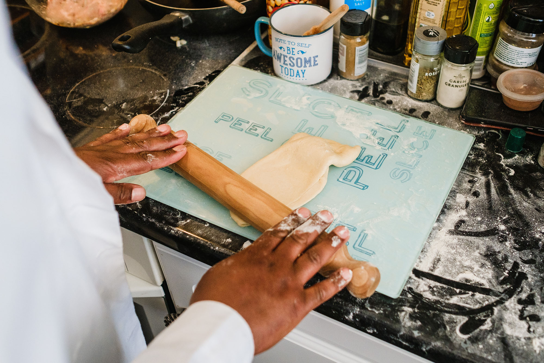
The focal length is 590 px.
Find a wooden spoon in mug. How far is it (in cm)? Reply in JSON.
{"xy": [328, 21], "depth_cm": 81.5}
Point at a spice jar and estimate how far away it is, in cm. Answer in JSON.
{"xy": [425, 63], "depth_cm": 79.7}
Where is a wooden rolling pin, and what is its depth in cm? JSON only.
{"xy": [255, 206], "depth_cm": 66.5}
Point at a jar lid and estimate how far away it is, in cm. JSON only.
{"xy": [355, 23], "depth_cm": 80.6}
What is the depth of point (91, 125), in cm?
84.1
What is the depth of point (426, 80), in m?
0.811
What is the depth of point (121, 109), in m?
0.865
